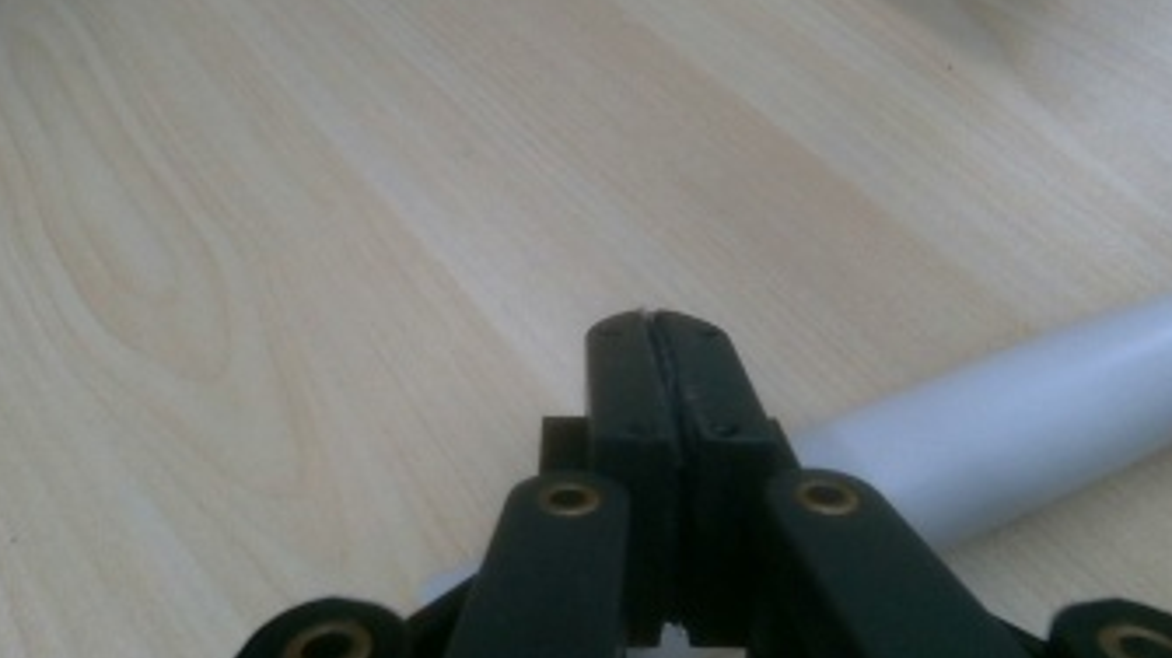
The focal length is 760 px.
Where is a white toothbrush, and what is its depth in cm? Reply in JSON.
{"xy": [1065, 404], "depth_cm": 12.4}
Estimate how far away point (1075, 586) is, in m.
0.125
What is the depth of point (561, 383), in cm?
14.5
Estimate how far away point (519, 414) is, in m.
0.143
